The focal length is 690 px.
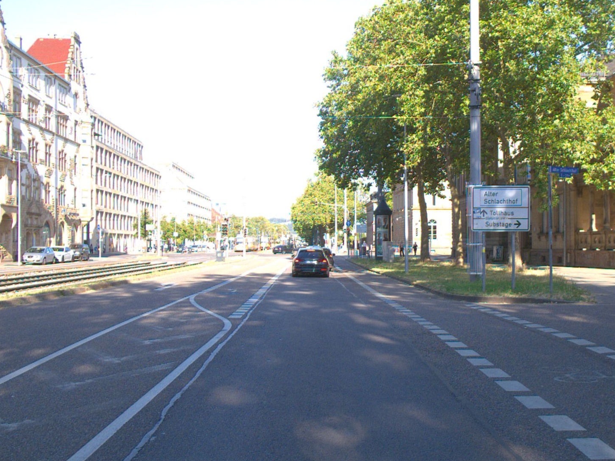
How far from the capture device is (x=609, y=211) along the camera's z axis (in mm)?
32455

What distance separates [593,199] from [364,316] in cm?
2442

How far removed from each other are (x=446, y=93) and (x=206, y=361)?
26.5 m

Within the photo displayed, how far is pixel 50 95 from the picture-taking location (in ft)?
239

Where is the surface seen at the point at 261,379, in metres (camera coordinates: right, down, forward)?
(-0.48, 1.50, 7.30)

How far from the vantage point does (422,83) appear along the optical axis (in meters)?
28.8

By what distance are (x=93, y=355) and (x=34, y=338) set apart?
205 centimetres

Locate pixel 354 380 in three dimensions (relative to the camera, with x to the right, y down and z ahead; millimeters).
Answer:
(498, 1516, 7277)

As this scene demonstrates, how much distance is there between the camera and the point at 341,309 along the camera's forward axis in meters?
15.6

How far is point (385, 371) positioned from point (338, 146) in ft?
131

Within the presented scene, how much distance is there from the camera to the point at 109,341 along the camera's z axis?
33.5 feet

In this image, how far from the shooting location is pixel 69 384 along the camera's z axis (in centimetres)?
728

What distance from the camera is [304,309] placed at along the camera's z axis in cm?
1571

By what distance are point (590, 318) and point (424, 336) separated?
12.8ft

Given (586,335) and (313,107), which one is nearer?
(586,335)

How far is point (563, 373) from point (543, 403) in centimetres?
153

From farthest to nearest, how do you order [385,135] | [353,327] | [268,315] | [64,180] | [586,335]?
[64,180], [385,135], [268,315], [353,327], [586,335]

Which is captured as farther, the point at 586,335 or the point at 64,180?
the point at 64,180

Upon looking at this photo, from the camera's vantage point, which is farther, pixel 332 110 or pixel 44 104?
pixel 44 104

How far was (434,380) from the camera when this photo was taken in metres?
7.26

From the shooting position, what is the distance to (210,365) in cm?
818

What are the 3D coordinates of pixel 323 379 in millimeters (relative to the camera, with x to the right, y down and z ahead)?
(170, 1509, 7321)

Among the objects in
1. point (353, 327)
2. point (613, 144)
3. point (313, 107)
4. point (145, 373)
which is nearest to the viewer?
point (145, 373)
